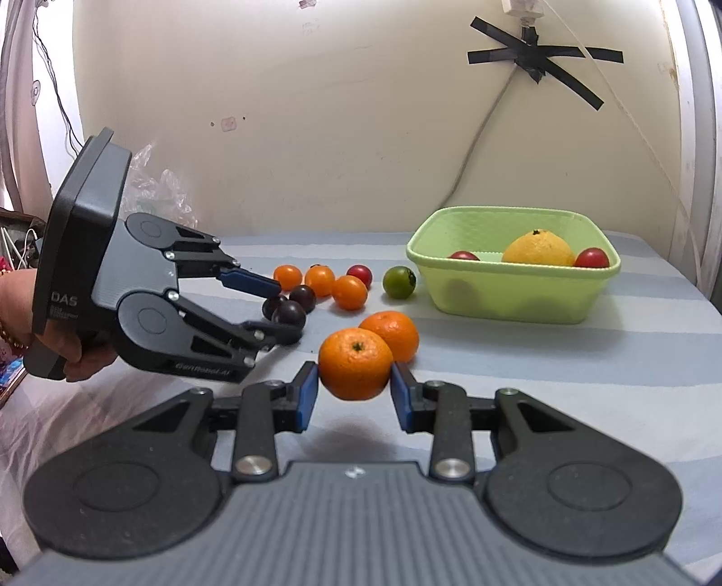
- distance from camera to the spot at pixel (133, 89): 56.1 cm
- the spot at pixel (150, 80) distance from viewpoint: 53.8 cm
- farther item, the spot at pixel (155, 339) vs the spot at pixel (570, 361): the spot at pixel (570, 361)
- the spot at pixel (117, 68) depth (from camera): 54.5 cm
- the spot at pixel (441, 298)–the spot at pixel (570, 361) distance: 11.4 cm
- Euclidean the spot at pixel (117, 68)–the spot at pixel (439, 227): 85.6 cm
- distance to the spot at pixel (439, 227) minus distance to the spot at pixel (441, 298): 8.9 cm
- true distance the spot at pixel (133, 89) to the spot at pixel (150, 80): 7.3 cm
